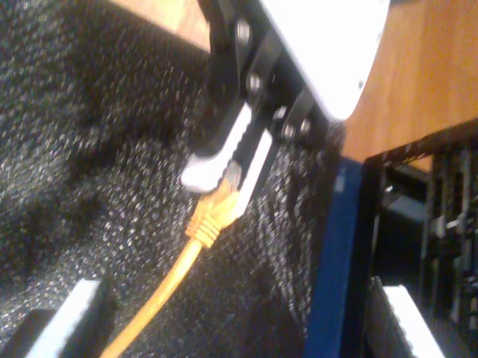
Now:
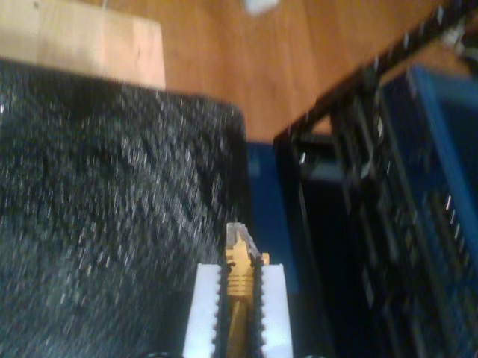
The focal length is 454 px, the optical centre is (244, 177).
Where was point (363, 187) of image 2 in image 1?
[445, 239]
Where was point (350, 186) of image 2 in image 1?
[432, 233]
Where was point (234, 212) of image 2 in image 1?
[311, 224]
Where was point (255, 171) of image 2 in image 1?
[339, 188]
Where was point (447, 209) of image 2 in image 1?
out of view
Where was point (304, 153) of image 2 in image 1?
[392, 185]
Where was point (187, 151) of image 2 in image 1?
[288, 153]
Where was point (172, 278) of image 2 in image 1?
[244, 266]
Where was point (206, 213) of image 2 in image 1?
[287, 217]
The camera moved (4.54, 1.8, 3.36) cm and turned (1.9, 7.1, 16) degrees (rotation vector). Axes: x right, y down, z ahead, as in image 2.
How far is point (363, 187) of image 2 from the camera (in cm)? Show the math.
Match in image 1: (445, 239)
Lens distortion: small
With the camera's turn undone = (445, 239) rotated by (-1.9, -7.1, -16) degrees = (393, 203)
Disparity in x = 393 - 363 = 30 px
Pixels from centre = 393 - 244 = 149 px
Depth = (focal length · move right - pixels from centre · move ahead) / disparity = (454 · 4.54 - 149 · 3.36) / 30 = (2061.16 - 500.64) / 30 = 1560.52 / 30 = 52.0 cm
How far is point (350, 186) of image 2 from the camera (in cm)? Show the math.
Match in image 1: (432, 233)
Lens distortion: small
With the camera's turn undone = (432, 233) rotated by (-1.9, -7.1, -16) degrees = (380, 201)
Disparity in x = 380 - 350 = 30 px
Pixels from centre = 380 - 244 = 136 px
Depth = (focal length · move right - pixels from centre · move ahead) / disparity = (454 · 4.54 - 136 · 3.36) / 30 = (2061.16 - 456.96) / 30 = 1604.2 / 30 = 53.5 cm
